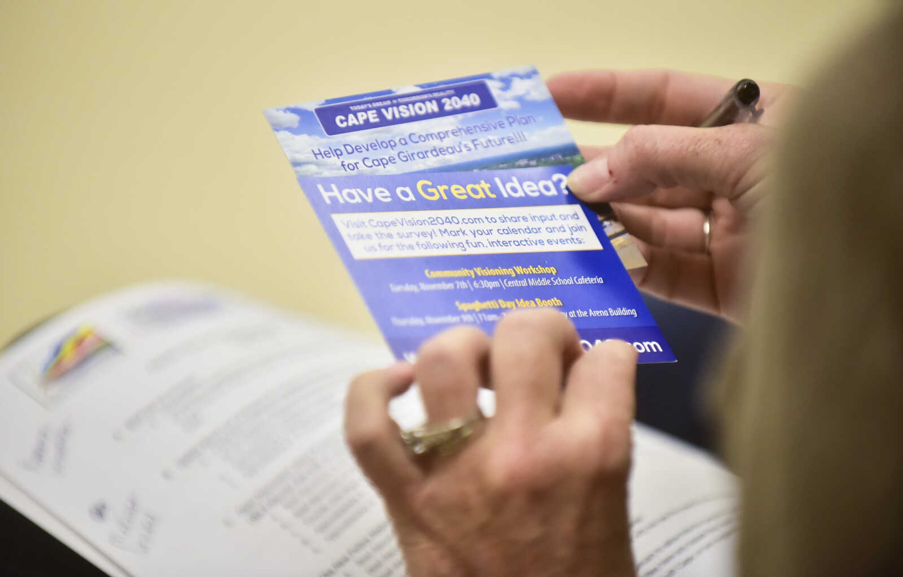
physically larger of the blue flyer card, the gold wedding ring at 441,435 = the blue flyer card
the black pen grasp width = 1 cm
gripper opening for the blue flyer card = 10 cm
